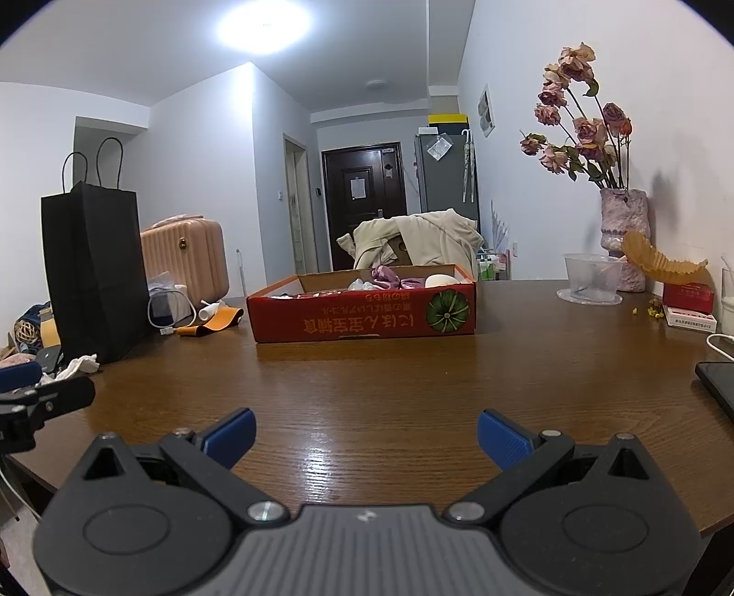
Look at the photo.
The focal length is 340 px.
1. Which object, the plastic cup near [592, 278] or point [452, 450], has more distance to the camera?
the plastic cup near [592, 278]
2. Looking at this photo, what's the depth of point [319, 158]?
4.56 m
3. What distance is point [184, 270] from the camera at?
0.75 m
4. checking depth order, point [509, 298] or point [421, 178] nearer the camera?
point [509, 298]
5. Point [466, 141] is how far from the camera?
2.77 m
